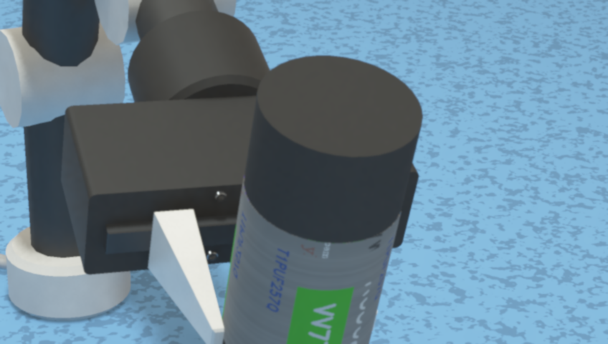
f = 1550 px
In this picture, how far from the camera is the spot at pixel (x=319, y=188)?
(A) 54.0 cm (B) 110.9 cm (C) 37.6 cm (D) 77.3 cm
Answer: A
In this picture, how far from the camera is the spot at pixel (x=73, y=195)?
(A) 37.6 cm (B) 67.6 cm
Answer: B
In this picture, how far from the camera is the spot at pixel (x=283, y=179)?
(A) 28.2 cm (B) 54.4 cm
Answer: B
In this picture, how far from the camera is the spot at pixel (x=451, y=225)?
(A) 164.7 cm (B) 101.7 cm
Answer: B
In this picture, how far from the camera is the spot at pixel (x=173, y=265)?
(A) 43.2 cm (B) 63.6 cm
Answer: B
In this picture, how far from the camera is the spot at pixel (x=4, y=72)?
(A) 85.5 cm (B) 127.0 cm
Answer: A
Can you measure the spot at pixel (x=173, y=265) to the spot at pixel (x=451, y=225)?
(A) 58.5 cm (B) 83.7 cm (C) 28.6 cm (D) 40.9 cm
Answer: D
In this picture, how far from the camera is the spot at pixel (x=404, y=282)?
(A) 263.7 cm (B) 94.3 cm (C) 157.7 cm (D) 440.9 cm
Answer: B
